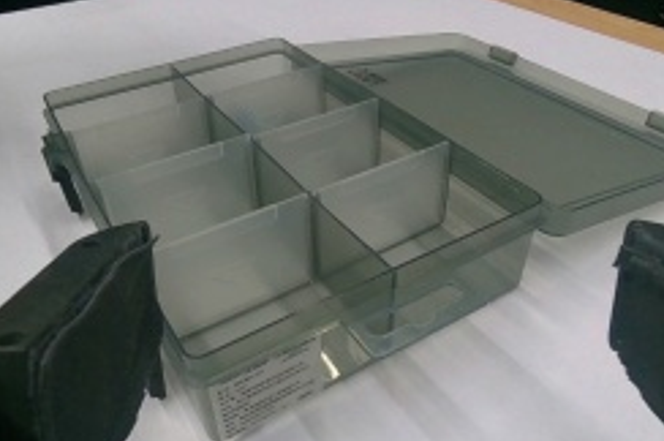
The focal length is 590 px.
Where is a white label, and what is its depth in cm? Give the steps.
Location: (281, 379)
Endpoints: (215, 415), (320, 363)
Span in the image = √((320 - 215)² + (415 - 363)²) = 117 px
Physical span ≈ 3.4 cm
Depth = focal length × physical span / span in the image = 590 × 3.4 / 117 = 17.1 cm
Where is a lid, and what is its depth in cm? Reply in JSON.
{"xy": [605, 153], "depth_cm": 29.4}
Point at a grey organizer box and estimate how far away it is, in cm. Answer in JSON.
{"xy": [325, 208], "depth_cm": 20.1}
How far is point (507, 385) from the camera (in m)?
0.190
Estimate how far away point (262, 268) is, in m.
0.211
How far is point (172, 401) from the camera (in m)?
0.189
